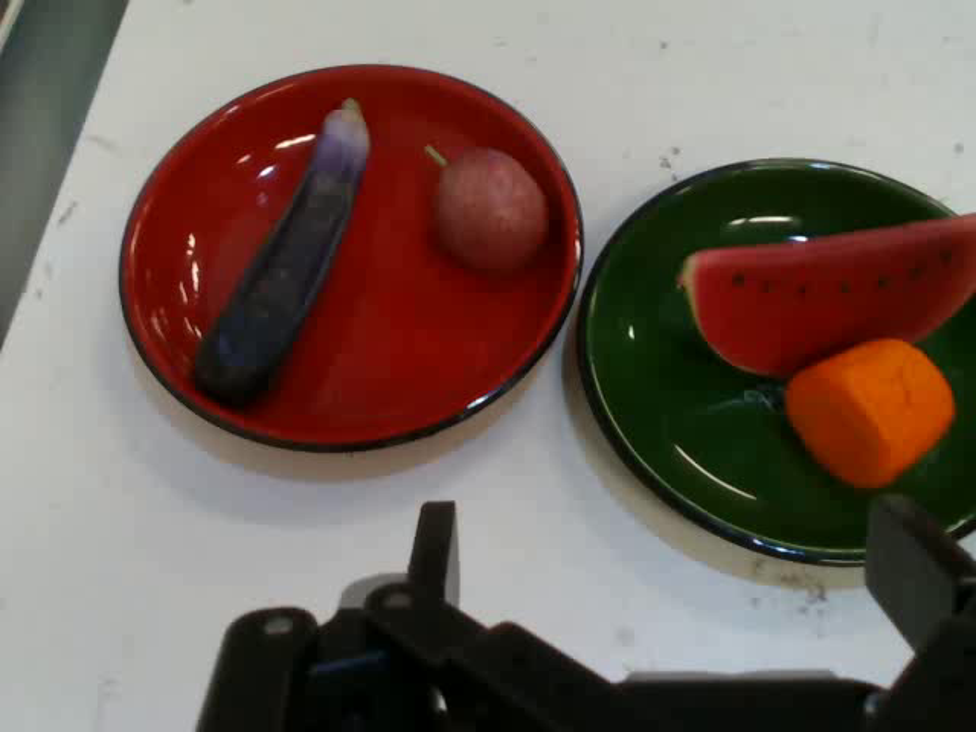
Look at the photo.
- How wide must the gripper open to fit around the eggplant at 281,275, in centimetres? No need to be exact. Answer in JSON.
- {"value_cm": 4}
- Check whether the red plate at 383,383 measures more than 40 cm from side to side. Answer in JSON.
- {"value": false}
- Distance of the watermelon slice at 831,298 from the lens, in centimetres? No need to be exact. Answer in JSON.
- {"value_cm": 42}
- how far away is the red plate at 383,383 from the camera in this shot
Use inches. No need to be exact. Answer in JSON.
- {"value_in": 19}
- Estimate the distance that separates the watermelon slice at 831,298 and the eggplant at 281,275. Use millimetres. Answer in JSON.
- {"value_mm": 265}
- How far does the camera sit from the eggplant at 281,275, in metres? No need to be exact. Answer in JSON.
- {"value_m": 0.47}
